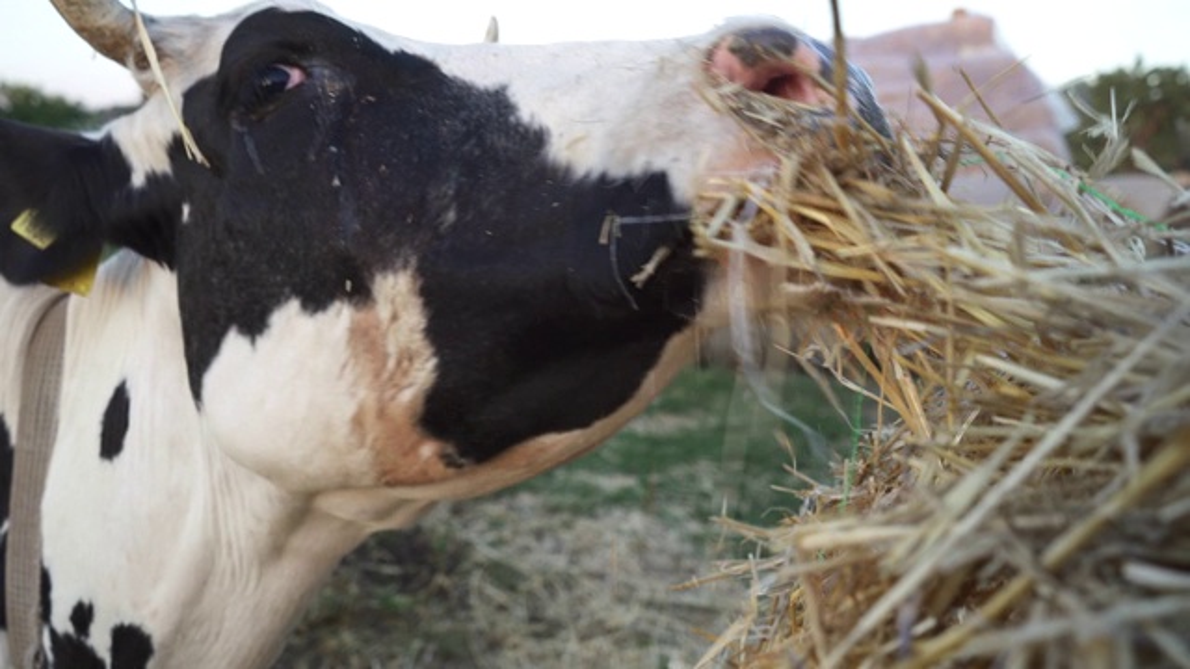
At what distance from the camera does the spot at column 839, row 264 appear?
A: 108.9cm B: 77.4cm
B
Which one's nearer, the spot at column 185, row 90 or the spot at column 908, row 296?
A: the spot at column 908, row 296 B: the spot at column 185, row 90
A
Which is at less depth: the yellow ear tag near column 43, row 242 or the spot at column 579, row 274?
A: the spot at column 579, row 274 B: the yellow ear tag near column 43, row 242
A
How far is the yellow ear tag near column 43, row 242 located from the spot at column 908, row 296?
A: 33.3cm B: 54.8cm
B
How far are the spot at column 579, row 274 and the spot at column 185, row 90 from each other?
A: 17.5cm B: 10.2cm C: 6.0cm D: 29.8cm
D
